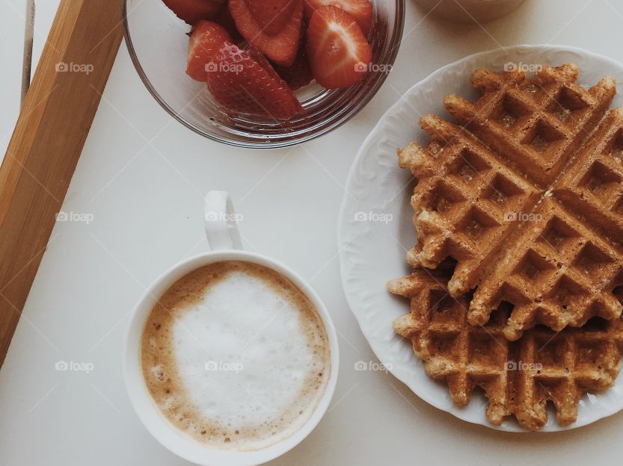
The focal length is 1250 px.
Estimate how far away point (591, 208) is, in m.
0.535
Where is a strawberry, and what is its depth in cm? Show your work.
Pixel: (249, 85)
Opposite edges: (211, 63), (295, 113)
Apparent size = sqrt((295 - 211)^2 + (113 - 63)^2) = 98 px
Real size: about 4.1 cm
Depth = focal length * real size / apparent size = 1250 * 4.1 / 98 = 52.3 cm
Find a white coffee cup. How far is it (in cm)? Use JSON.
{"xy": [133, 340], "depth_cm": 50.4}
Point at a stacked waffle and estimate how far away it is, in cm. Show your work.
Pixel: (529, 242)
Opposite edges: (518, 420), (547, 67)
Apparent size = sqrt((547 - 518)^2 + (420 - 67)^2) = 354 px
Real size: about 15.3 cm
Depth = focal length * real size / apparent size = 1250 * 15.3 / 354 = 54.0 cm
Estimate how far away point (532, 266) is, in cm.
53.9
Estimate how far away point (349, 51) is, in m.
0.521
